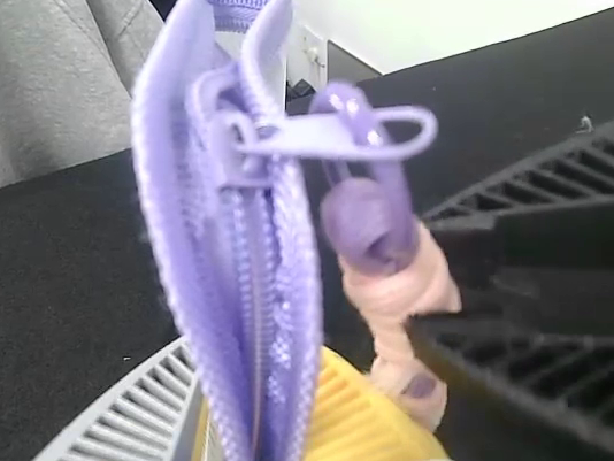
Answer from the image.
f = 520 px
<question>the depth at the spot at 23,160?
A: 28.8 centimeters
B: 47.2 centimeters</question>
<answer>B</answer>
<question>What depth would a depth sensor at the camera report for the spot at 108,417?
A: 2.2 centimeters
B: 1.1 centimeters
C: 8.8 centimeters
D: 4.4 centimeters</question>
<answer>C</answer>
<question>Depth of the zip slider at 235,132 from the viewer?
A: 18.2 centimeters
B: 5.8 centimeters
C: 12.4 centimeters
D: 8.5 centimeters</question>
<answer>D</answer>
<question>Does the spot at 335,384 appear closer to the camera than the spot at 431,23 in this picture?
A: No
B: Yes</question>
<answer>B</answer>
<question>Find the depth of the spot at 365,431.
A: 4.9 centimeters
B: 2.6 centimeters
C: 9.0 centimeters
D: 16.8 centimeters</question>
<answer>C</answer>
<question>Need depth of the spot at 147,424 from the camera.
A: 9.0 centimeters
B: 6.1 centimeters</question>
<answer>A</answer>
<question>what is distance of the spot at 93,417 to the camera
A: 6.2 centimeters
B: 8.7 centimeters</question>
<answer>B</answer>
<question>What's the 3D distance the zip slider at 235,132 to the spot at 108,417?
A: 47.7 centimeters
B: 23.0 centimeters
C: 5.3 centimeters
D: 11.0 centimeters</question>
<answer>C</answer>
